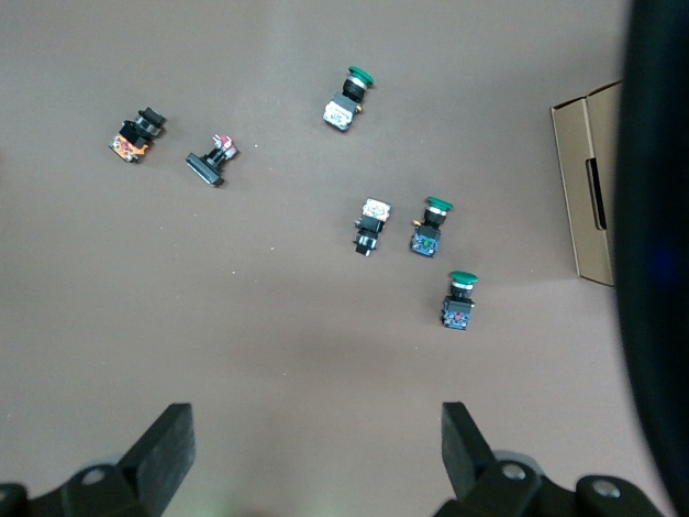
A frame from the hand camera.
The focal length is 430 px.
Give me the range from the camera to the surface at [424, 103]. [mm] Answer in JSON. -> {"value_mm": 582}
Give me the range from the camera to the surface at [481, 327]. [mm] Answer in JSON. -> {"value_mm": 624}
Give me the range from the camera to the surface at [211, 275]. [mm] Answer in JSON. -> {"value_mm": 624}
